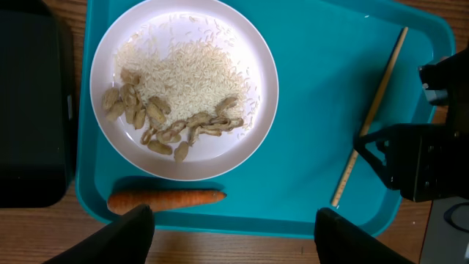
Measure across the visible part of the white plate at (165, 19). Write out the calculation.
Actual size: about 18.7 cm
Edges: (90, 90), (278, 90)
Size in pixels = 278 - 90 = 188 px
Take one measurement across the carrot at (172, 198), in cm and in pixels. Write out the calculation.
Actual size: about 12.8 cm
Edges: (107, 204), (225, 194)
Size in pixels = sqrt((225 - 107)^2 + (204 - 194)^2) = 118 px
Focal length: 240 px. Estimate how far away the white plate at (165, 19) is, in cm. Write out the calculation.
Depth = focal length * actual size / size in pixels = 240 * 18.7 / 188 = 23.9 cm
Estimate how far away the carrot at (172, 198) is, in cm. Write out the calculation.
Depth = focal length * actual size / size in pixels = 240 * 12.8 / 118 = 26.0 cm
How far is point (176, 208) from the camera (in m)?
0.289
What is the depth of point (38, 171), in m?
0.249
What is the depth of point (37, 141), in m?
0.242
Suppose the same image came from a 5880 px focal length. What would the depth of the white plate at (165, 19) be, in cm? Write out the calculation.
Depth = focal length * actual size / size in pixels = 5880 * 18.7 / 188 = 584.9 cm
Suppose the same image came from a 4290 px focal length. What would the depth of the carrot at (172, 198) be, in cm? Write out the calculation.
Depth = focal length * actual size / size in pixels = 4290 * 12.8 / 118 = 465.4 cm
